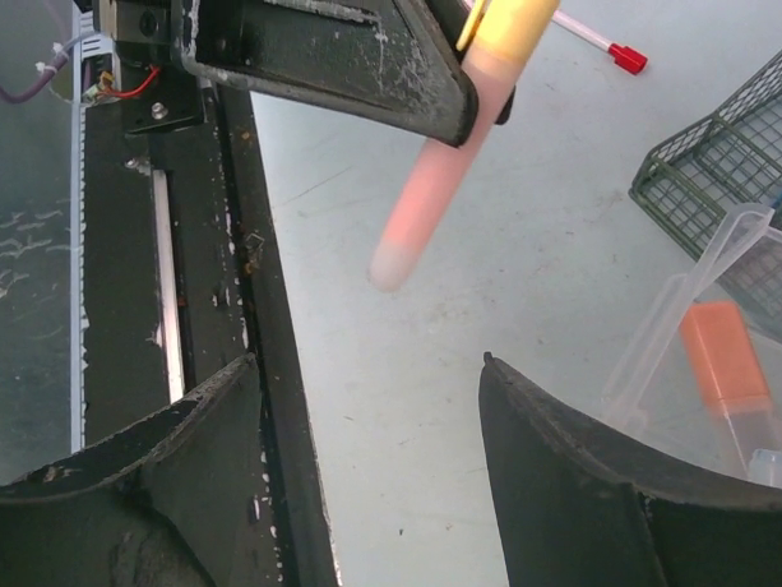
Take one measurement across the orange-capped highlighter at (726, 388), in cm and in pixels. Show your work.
Physical size: about 2.5 cm
Edge pixels: (702, 397), (763, 375)
Size in the image = sqrt((763 - 702)^2 + (397 - 375)^2) = 65 px
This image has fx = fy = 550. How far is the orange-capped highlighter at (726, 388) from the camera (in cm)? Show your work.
Distance = focal length * physical size / size in the image = 550 * 2.5 / 65 = 21.2 cm
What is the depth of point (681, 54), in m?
0.49
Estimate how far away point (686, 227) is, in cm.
41.4
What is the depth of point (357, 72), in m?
0.14
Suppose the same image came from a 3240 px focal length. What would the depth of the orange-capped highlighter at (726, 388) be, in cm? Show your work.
Distance = focal length * physical size / size in the image = 3240 * 2.5 / 65 = 124.6 cm
